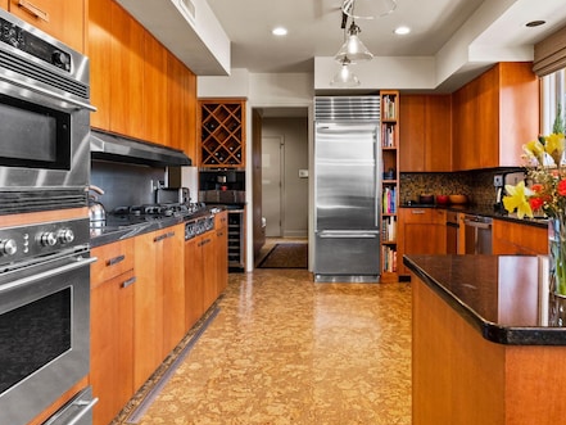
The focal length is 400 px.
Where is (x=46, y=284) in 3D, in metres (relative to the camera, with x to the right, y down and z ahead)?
(-0.71, 0.21, 1.28)

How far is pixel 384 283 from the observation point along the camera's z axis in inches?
188

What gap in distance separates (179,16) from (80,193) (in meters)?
1.86

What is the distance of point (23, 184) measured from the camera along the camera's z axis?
3.87ft

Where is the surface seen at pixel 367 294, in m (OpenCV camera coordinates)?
(0.90, 0.86, 4.26)

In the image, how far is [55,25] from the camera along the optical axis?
1.33 metres

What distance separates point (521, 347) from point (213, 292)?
3174mm

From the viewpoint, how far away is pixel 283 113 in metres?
7.35

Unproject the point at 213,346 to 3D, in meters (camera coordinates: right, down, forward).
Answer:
(-0.48, 0.94, 2.93)

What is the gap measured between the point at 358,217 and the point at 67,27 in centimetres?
379

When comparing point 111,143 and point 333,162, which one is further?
point 333,162

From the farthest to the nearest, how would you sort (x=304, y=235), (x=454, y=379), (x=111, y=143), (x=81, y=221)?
(x=304, y=235), (x=111, y=143), (x=81, y=221), (x=454, y=379)

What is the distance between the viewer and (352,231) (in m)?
4.75

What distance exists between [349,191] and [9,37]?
393cm

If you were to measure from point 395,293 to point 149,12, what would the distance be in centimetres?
345

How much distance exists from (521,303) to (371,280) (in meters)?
4.04

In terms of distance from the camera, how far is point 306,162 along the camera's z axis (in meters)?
8.52

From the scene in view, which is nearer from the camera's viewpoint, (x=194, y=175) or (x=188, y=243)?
(x=188, y=243)

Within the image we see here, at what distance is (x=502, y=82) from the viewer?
144 inches

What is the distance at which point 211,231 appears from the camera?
11.7 feet

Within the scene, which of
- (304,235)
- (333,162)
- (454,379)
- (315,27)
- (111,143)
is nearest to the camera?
(454,379)

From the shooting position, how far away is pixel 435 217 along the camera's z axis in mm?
4691

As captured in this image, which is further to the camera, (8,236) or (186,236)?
(186,236)
